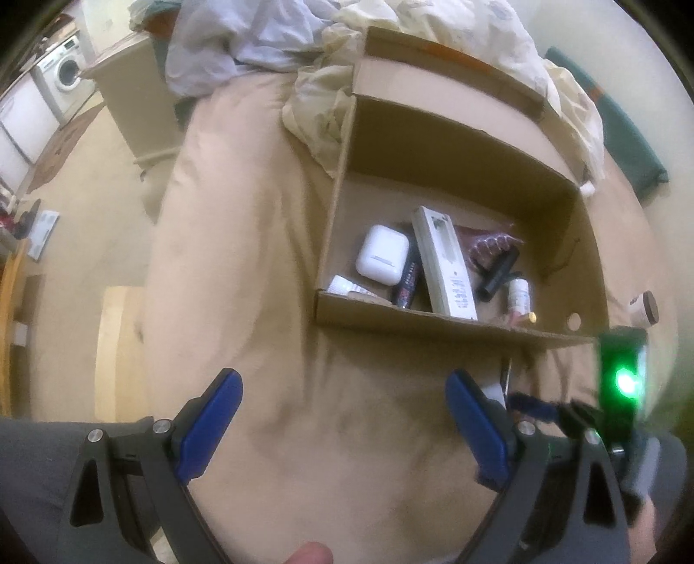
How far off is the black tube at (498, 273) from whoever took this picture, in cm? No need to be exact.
About 24 cm.
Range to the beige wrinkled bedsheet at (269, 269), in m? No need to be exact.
About 0.23 m.
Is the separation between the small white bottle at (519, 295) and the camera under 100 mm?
No.
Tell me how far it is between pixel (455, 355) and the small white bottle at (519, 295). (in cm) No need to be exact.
About 10 cm.
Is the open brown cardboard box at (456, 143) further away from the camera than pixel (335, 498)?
Yes.
